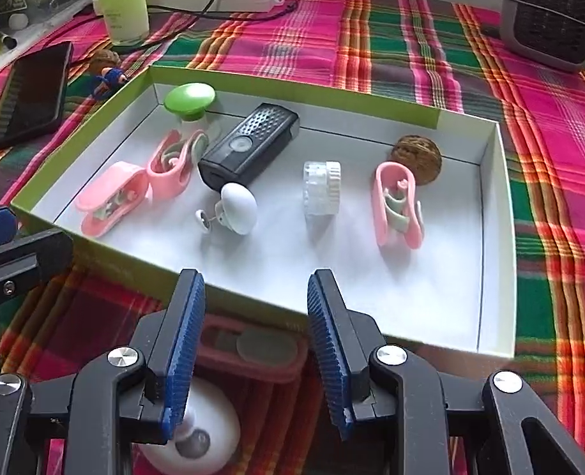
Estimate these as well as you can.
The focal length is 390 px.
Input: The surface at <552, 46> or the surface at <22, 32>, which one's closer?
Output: the surface at <552, 46>
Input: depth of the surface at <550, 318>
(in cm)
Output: 17.0cm
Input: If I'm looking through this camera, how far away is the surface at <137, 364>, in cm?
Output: 7.7cm
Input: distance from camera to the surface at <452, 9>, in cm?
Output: 41.9cm
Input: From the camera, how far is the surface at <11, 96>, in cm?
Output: 28.3cm
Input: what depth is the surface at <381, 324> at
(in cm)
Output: 17.4cm
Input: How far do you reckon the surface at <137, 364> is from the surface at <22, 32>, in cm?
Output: 61.1cm
